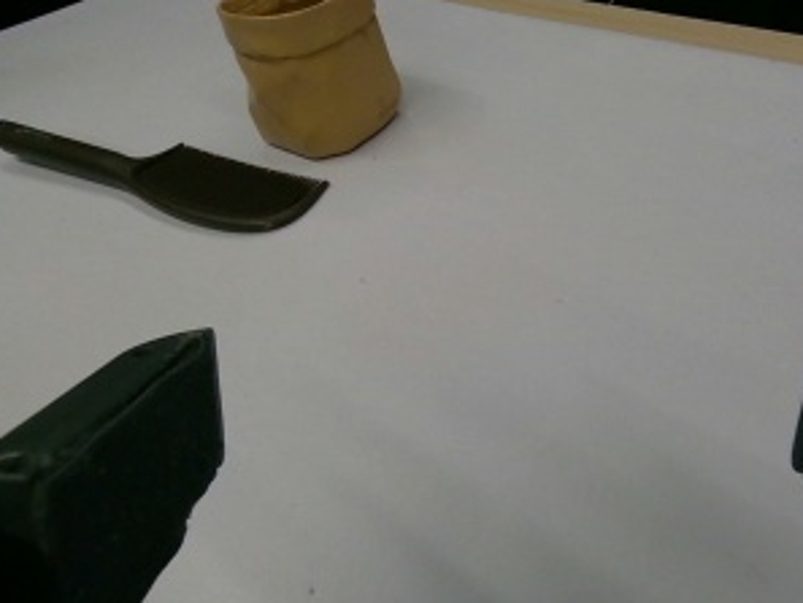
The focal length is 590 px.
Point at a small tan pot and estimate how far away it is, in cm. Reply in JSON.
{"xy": [312, 52], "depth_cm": 28.2}
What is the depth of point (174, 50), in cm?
46.3
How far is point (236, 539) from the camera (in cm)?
17.7
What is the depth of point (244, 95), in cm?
39.0
